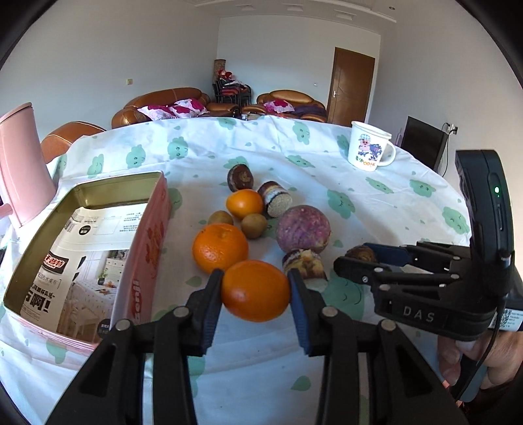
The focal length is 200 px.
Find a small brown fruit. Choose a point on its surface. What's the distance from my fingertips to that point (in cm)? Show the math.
Where the fingertips would meet: at (255, 275), depth: about 13.1 cm
Small brown fruit: at (255, 223), depth: about 19.6 cm
Ahead = object depth - fingertip depth = 19.6 - 13.1 = 6.5 cm
Right of the fingertips: about -0.1 cm
Down from the fingertips: about -3.5 cm
Distance = sqrt(ahead^2 + right^2 + down^2) = sqrt(6.5^2 + (-0.1)^2 + (-3.5)^2) = 7.4 cm
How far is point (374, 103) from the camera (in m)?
3.085
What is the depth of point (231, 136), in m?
0.392
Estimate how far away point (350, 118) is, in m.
3.560
